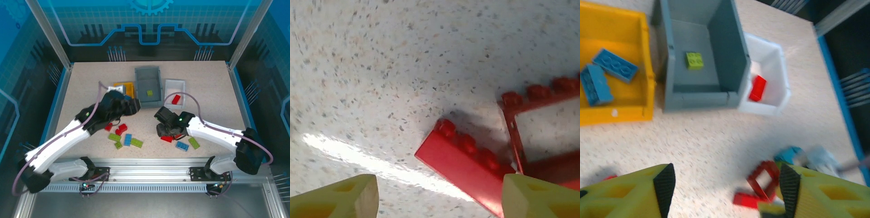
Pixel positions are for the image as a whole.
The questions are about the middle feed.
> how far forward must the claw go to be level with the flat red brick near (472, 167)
48 mm.
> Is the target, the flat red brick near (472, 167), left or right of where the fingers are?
Right.
